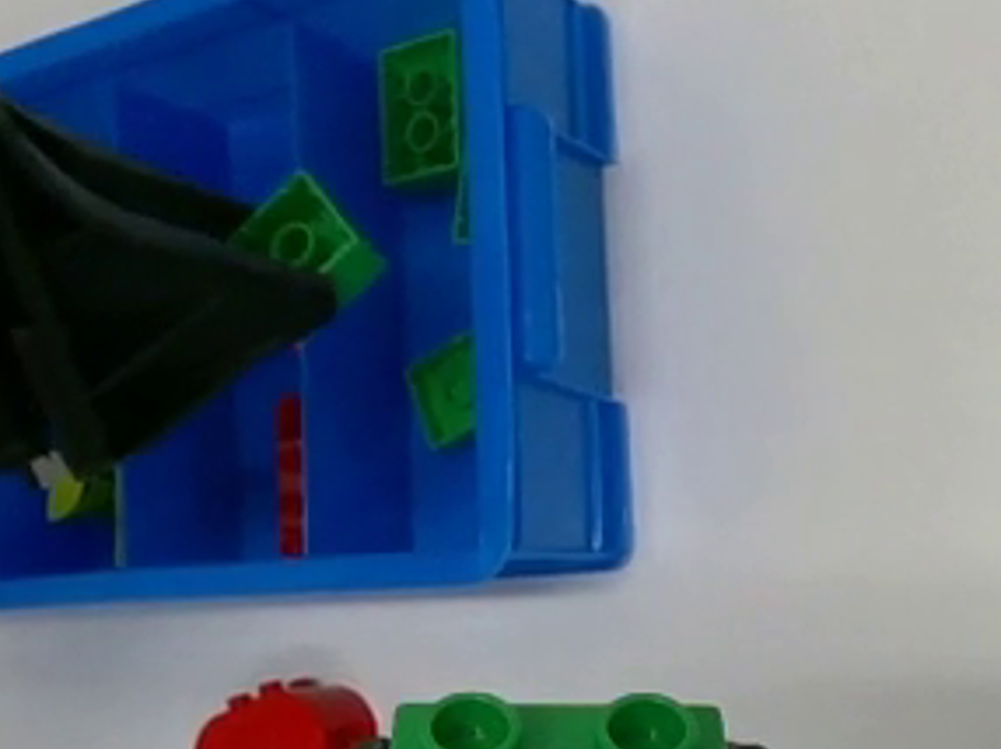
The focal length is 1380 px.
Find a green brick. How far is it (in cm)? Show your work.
Pixel: (425, 64)
Endpoints: (421, 40), (421, 180)
Size in the image = 180 - 40 = 140 px
Physical size ≈ 4.6 cm
Depth = focal length × physical size / size in the image = 1380 × 4.6 / 140 = 45.3 cm
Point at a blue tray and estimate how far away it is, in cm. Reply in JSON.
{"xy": [229, 82], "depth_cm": 49.3}
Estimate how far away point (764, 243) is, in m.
0.429
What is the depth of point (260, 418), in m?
0.523
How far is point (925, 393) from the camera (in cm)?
40.4
